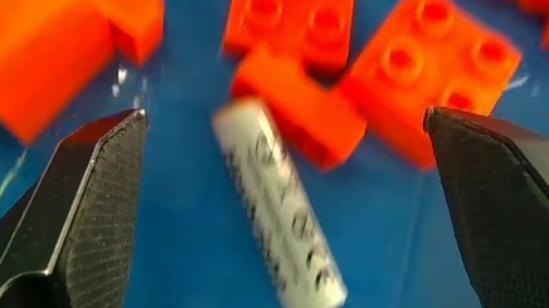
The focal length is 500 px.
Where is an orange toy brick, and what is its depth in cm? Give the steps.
Location: (301, 108)
Opposite edges: (244, 58), (353, 151)
Apparent size = sqrt((353 - 244)**2 + (151 - 58)**2) = 143 px
True size ~ 3.3 cm
Distance from the camera = focal length * true size / apparent size = 500 * 3.3 / 143 = 11.5 cm
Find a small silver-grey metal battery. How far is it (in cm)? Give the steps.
Location: (276, 211)
Opposite edges: (250, 220), (307, 198)
Apparent size = sqrt((307 - 250)**2 + (220 - 198)**2) = 61 px
True size ~ 1.4 cm
Distance from the camera = focal length * true size / apparent size = 500 * 1.4 / 61 = 11.5 cm
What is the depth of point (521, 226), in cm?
6.9
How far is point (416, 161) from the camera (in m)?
0.126
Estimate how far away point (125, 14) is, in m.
0.115
